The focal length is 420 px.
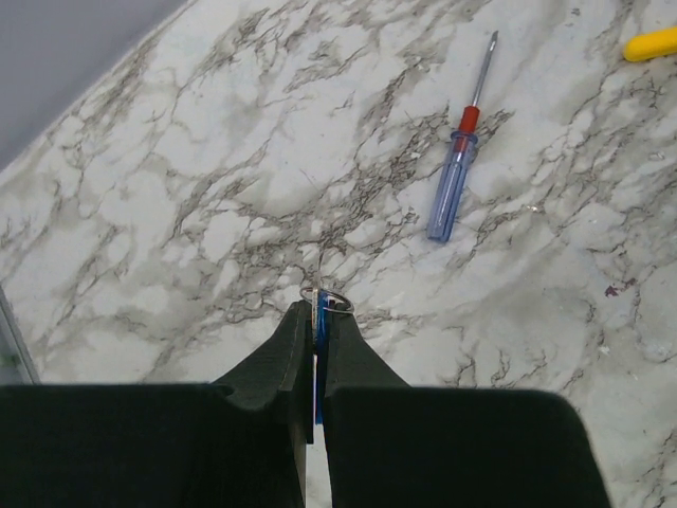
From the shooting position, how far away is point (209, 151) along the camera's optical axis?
433 millimetres

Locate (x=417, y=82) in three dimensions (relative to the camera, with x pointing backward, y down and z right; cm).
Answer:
(-38.7, -16.6, 7.1)

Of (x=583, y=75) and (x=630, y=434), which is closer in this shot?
(x=630, y=434)

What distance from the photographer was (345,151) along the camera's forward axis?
0.40 metres

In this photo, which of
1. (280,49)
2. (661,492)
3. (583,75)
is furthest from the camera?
(280,49)

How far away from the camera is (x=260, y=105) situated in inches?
16.76

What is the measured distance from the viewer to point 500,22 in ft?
1.23

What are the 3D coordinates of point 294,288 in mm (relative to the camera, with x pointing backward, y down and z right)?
(-391, 27, -45)

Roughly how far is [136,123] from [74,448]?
1.666ft

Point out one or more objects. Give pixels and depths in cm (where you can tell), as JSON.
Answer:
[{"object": "blue key", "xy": [318, 338]}, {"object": "table", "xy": [212, 159], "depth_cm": 43.1}]

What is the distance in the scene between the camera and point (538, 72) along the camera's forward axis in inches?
14.20

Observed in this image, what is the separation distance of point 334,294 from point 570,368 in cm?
20.1

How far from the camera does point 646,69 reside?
1.115ft

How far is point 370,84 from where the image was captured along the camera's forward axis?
0.40m

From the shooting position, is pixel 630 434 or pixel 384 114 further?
pixel 384 114

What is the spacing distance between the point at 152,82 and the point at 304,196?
235 mm

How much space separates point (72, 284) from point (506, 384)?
0.45m

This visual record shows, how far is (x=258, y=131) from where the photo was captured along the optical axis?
0.42 meters
